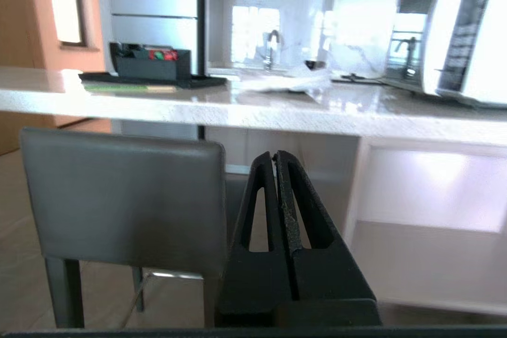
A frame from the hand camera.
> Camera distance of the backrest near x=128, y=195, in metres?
~0.529m
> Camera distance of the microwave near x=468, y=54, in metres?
~0.605m
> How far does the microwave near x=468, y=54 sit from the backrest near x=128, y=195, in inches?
~28.0in
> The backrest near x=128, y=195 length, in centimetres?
~36.1cm
